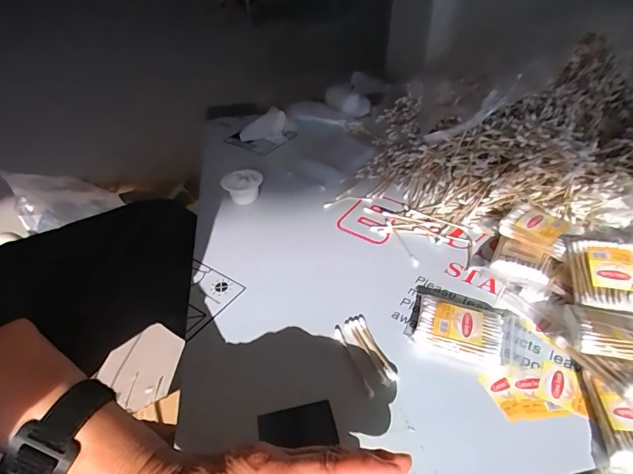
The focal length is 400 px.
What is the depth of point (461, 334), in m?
0.369
